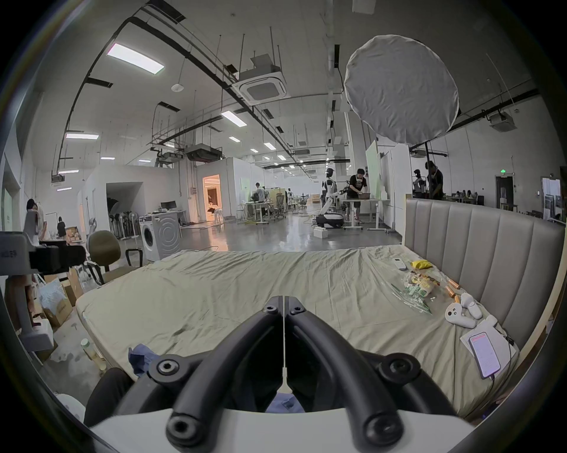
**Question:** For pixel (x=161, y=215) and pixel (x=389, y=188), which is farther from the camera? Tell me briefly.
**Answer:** Pixel (x=389, y=188) is more distant.

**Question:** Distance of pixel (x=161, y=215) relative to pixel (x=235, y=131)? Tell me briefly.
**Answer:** approx 509 cm

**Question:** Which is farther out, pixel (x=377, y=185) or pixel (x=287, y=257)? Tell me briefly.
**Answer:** Pixel (x=377, y=185) is farther.

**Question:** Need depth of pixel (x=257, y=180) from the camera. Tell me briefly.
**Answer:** Somewhere near 656 cm.

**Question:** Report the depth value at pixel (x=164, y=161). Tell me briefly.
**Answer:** About 533 cm from the camera.

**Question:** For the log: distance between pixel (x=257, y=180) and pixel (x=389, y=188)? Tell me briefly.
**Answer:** Somewhere around 491 cm.

